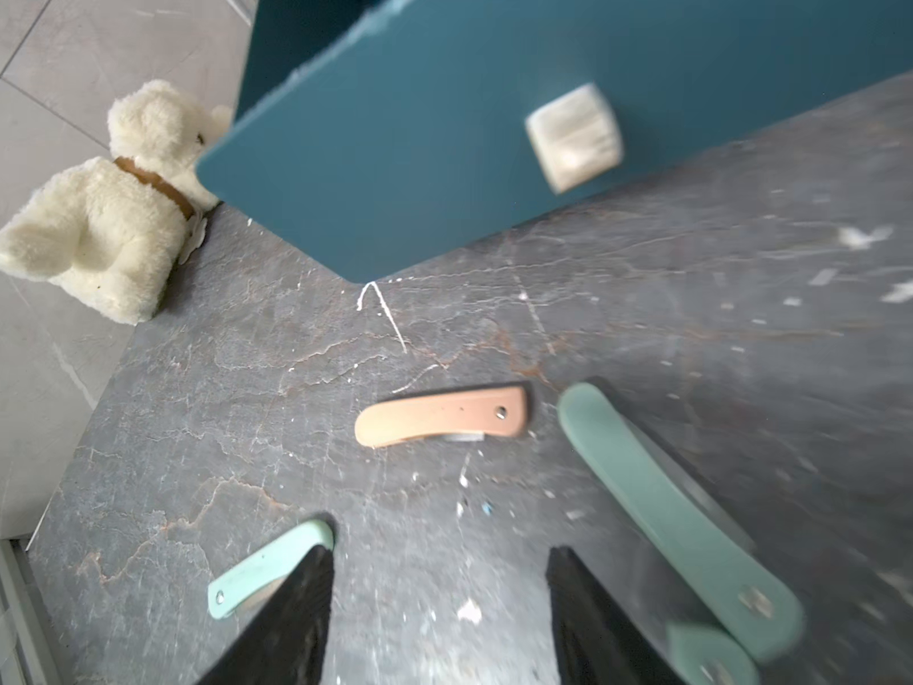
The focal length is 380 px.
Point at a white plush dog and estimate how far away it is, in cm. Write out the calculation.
Pixel: (97, 234)
Opposite edges: (64, 289), (178, 90)
Span in the image = sqrt((178 - 64)^2 + (289 - 90)^2) = 229 px
Actual span: about 21.7 cm
Depth = focal length * actual span / span in the image = 380 * 21.7 / 229 = 36.0 cm
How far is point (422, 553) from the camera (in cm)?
18.8
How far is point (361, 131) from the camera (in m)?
0.09
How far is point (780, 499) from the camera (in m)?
0.13
